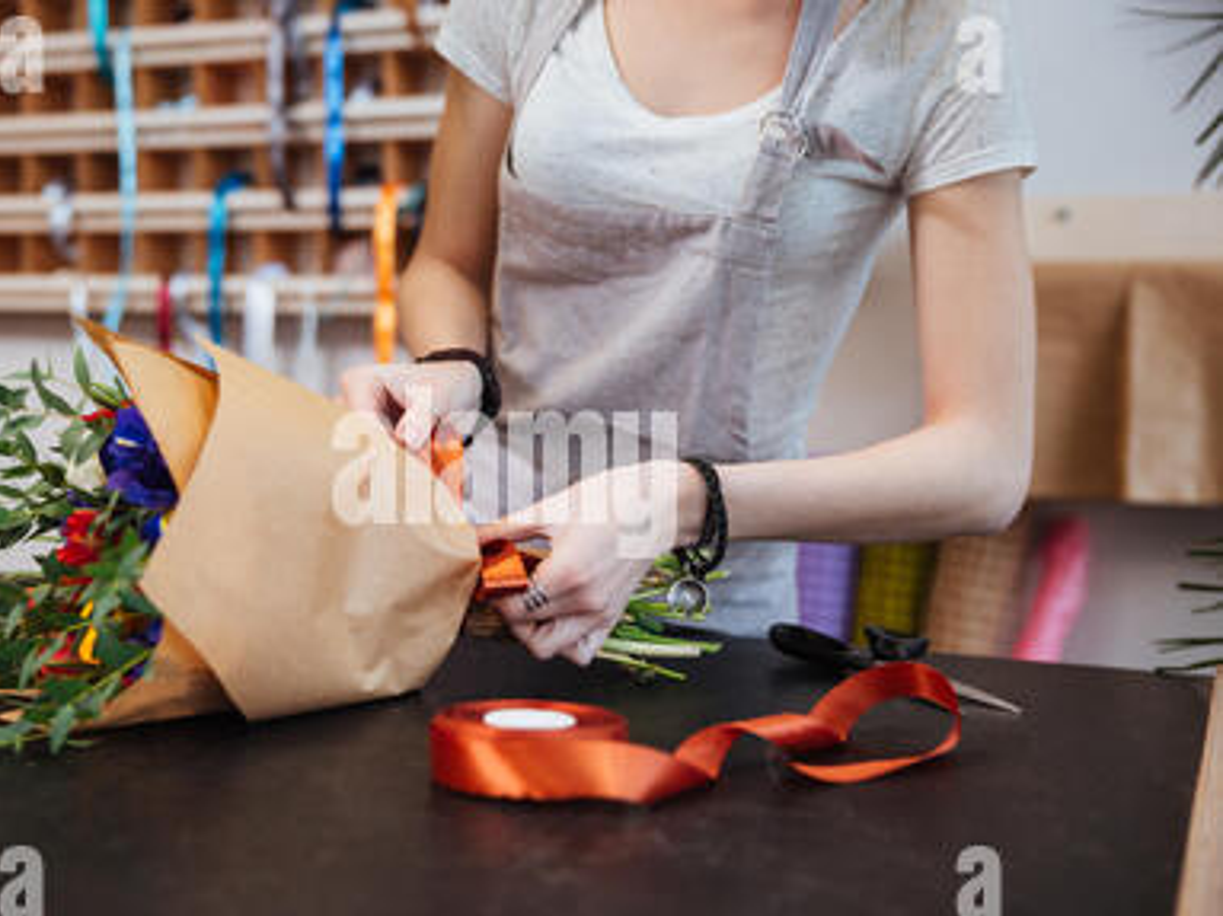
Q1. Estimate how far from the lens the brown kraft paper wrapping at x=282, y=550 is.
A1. 93.5 cm

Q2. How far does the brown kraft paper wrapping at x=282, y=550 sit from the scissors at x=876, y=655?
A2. 42.8 cm

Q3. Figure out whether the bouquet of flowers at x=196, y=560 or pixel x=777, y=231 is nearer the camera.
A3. the bouquet of flowers at x=196, y=560

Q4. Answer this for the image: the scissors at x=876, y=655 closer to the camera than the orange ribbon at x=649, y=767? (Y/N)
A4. N

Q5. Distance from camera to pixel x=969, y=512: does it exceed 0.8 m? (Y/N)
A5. Y

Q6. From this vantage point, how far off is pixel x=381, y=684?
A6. 101.5 cm

